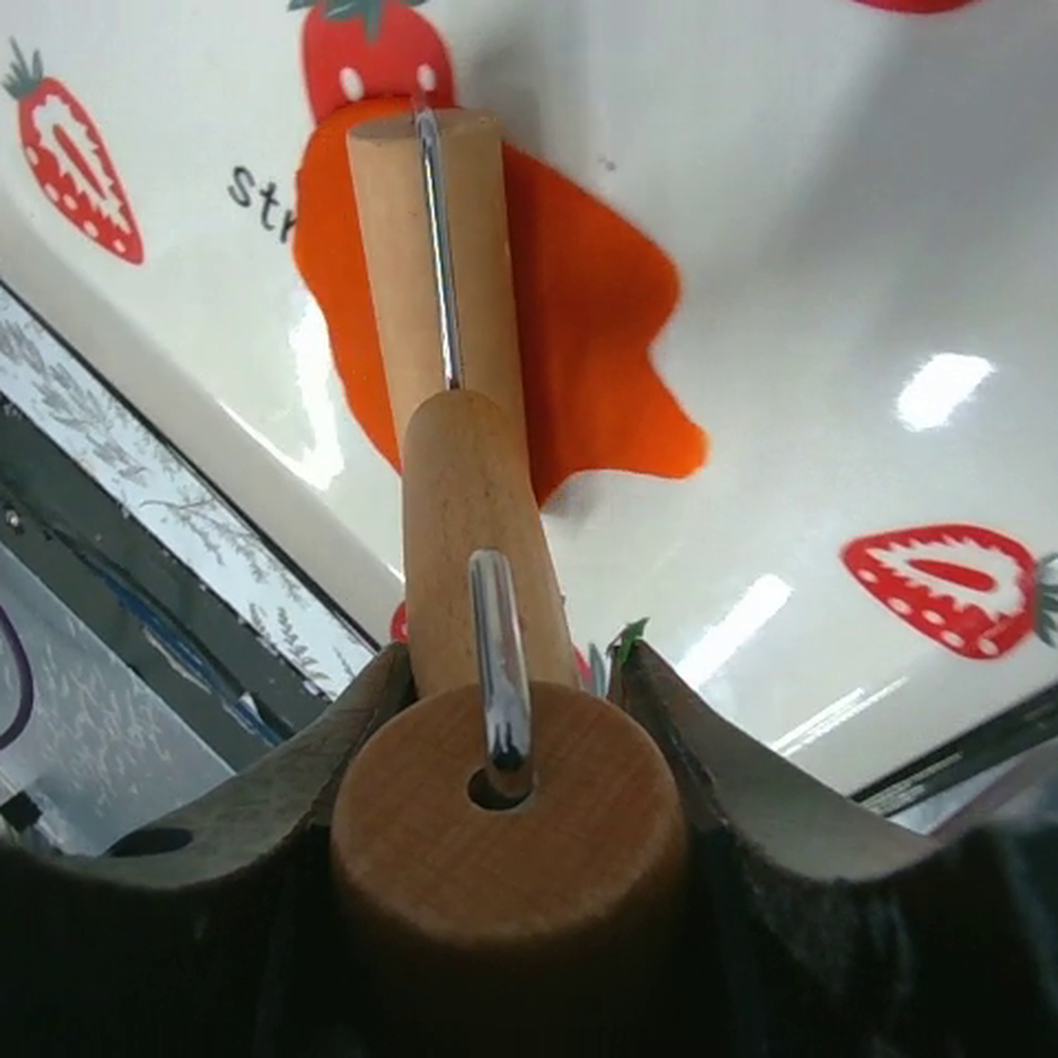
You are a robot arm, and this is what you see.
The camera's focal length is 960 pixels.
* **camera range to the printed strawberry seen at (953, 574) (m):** 0.19
